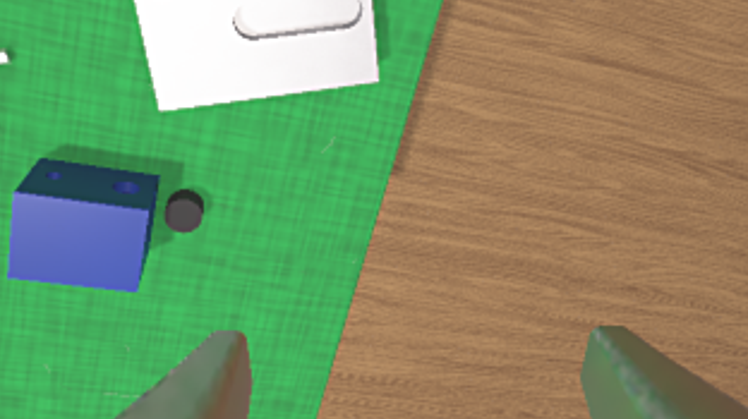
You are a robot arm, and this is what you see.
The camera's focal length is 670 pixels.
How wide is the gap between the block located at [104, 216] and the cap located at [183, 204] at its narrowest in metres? about 0.006 metres
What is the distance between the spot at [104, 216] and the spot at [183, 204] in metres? about 0.047 metres
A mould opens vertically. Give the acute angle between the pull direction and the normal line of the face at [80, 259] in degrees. about 0 degrees
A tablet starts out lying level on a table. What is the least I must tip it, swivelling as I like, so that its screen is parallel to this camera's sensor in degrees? about 29 degrees
